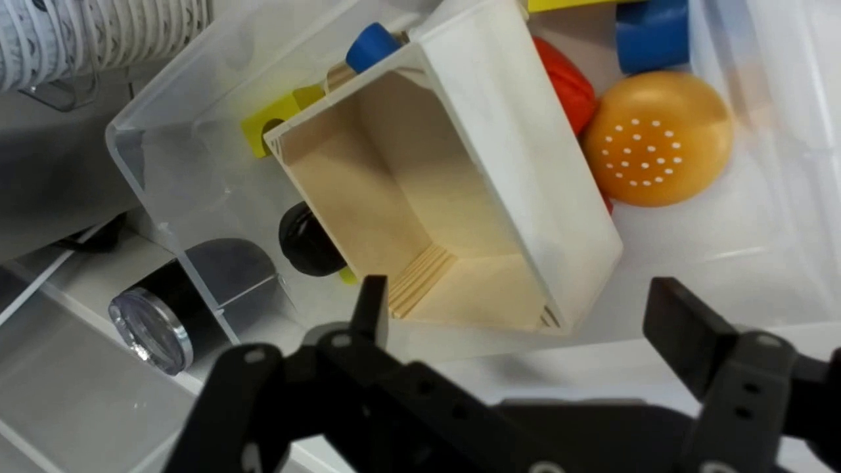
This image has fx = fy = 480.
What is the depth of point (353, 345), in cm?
11.3
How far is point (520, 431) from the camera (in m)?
0.08
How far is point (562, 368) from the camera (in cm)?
34.9
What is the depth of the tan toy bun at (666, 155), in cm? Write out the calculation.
True span ~ 6.8 cm
Endpoints: (632, 76), (686, 200)
Span in pixels = sqrt((686 - 632)**2 + (200 - 76)**2) = 135 px
Distance from the camera = focal length * true span / span in pixels = 480 * 6.8 / 135 = 24.2 cm
